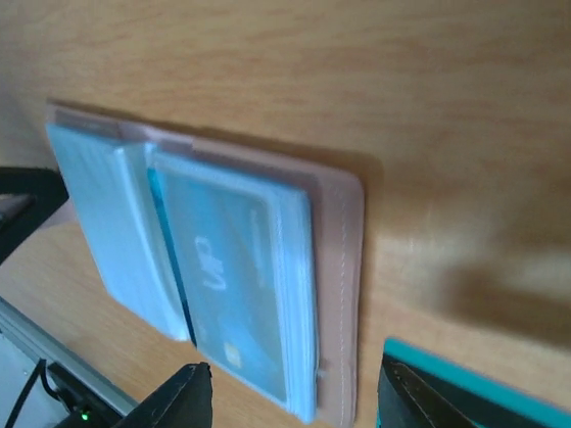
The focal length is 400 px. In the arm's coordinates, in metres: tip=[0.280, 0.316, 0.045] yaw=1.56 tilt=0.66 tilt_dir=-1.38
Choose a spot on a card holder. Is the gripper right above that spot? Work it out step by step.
Card holder: at (334, 191)
Spot straight below the gripper: (366, 307)
Error right in the image ≈ -0.012 m
Error up in the image ≈ 0.034 m
Image right, in the arm's axes = (cos(yaw), sin(yaw)) = (cos(1.56), sin(1.56)) = (0.011, 1.000)
Image up, in the arm's axes = (-sin(yaw), cos(yaw)) = (-1.000, 0.011)
Move = error right * image right + error up * image up = -0.012 * (0.011, 1.000) + 0.034 * (-1.000, 0.011) = (-0.034, -0.012) m
Target = tip + move = (0.280, 0.316) + (-0.034, -0.012) = (0.246, 0.304) m
Length of the move = sqrt((-0.034)^2 + (-0.012)^2) = 0.036 m
Lined up (within 0.02 m)? 0.036 >= 0.02, so no
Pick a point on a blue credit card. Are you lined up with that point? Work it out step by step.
Blue credit card: at (237, 229)
Spot straight below the gripper: (366, 307)
Error right in the image ≈ -0.041 m
Error up in the image ≈ 0.016 m
Image right, in the arm's axes = (cos(yaw), sin(yaw)) = (cos(1.56), sin(1.56)) = (0.011, 1.000)
Image up, in the arm's axes = (-sin(yaw), cos(yaw)) = (-1.000, 0.011)
Move = error right * image right + error up * image up = -0.041 * (0.011, 1.000) + 0.016 * (-1.000, 0.011) = (-0.016, -0.041) m
Target = tip + move = (0.280, 0.316) + (-0.016, -0.041) = (0.264, 0.275) m
Length of the move = sqrt((-0.016)^2 + (-0.041)^2) = 0.044 m
Lined up (within 0.02 m)? 0.044 >= 0.02, so no
